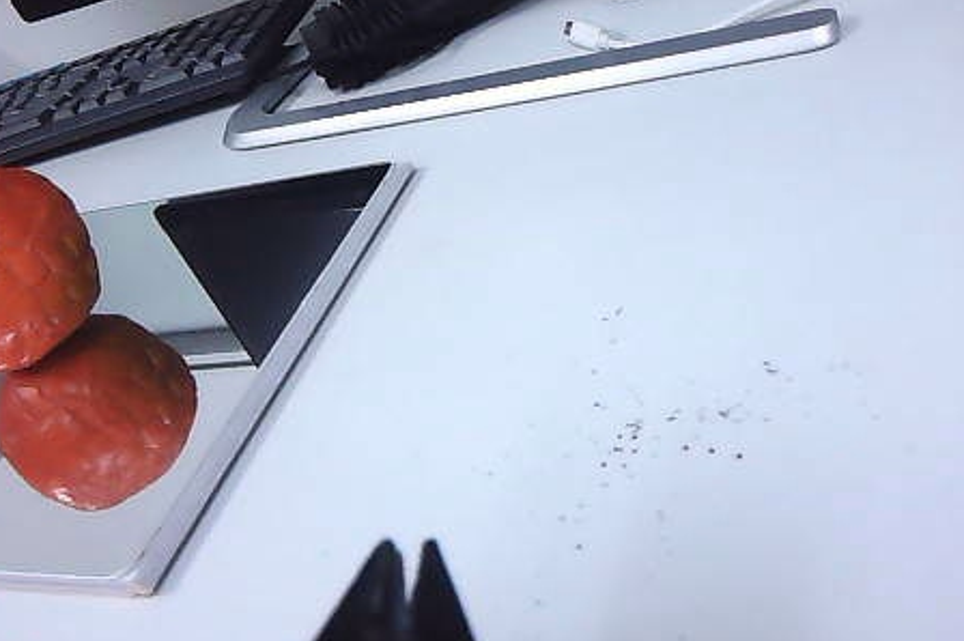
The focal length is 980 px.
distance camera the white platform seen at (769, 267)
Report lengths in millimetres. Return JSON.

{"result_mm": 278}

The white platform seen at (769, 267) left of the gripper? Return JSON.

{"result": false}

